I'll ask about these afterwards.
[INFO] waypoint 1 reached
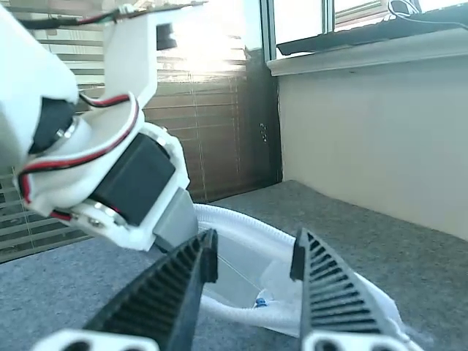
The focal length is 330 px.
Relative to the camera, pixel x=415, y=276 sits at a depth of 38.5 cm.
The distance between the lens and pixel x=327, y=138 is 64.9 cm.
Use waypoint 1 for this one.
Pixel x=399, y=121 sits 51.1 cm from the camera.
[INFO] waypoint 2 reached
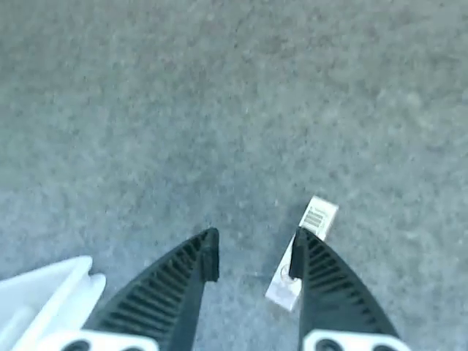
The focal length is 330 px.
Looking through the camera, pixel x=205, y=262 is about 11.9 cm away.
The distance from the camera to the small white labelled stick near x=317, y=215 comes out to 19.6 cm.
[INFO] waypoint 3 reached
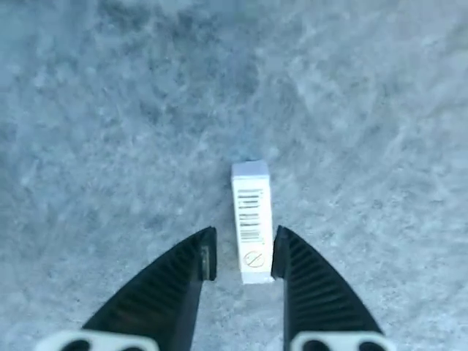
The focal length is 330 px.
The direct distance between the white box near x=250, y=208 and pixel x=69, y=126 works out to 8.4 cm.
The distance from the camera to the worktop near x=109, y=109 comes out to 13.6 cm.
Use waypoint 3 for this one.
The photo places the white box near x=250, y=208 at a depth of 13.7 cm.
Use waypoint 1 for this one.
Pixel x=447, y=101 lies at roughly 44.3 cm from the camera.
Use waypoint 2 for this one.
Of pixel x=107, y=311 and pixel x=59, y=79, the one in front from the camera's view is pixel x=107, y=311.
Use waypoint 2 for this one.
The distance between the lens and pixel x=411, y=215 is 18.7 cm.
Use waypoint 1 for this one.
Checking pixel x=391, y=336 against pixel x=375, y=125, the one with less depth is pixel x=391, y=336.
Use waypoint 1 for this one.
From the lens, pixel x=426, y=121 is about 47.5 cm away.
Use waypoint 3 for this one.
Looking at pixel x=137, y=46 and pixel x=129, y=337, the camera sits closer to pixel x=129, y=337.
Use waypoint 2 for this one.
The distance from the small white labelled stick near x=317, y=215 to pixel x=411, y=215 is 5.2 cm.
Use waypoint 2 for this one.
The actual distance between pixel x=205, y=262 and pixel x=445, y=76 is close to 19.5 cm.
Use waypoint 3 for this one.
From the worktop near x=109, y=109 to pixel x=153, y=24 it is 3.9 cm.
